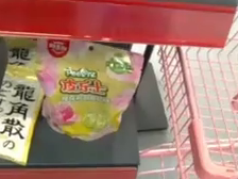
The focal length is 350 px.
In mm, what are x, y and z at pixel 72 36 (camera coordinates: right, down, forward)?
(-41, -46, 300)

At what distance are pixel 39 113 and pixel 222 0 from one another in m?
0.46

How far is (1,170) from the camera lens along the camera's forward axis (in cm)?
61.8

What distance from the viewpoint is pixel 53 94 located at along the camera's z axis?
23.19 inches

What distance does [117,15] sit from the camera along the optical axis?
296mm

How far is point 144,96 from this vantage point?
1.34 m

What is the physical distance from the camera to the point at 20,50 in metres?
0.72

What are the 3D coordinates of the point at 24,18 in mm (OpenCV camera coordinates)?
(-80, -59, 282)

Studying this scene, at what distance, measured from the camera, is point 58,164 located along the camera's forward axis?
63.8 cm

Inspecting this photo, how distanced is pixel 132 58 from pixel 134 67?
0.02 m

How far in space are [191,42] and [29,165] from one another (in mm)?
417

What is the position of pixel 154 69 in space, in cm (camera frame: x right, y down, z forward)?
(14.0, -8.1, 141.7)

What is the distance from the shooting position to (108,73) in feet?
1.82

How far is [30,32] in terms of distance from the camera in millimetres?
290

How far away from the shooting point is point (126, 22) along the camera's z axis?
302mm
